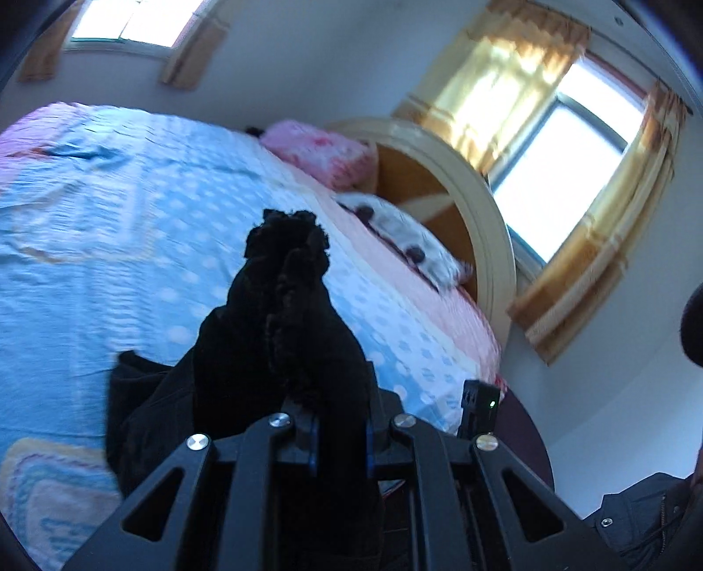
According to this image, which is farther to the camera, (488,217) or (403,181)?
(403,181)

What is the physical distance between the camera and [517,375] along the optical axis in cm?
100.5

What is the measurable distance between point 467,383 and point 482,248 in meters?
0.997

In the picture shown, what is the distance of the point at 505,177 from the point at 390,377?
1.309 meters

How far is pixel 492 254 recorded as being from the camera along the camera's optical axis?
1.085 m

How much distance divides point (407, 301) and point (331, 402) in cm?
65.1

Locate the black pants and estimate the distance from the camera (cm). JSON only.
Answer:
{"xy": [281, 334], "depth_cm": 8.2}

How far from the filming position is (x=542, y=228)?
1043mm

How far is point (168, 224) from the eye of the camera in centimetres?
41.2

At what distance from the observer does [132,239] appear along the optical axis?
0.339m

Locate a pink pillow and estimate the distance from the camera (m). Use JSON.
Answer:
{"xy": [321, 149], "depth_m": 1.169}

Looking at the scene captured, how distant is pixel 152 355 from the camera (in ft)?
0.827

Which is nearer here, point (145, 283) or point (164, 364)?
point (164, 364)

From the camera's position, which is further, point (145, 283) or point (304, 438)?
point (145, 283)

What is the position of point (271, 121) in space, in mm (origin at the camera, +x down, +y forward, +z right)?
(-1576, 1924, -627)

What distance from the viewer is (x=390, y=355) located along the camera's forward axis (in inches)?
19.12

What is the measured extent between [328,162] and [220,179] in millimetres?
656

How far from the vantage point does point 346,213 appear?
100.9 cm

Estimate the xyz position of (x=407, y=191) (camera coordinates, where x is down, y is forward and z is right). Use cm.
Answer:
(-58.5, 133.3, 34.5)

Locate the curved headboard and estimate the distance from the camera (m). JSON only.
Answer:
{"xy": [479, 229], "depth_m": 1.110}
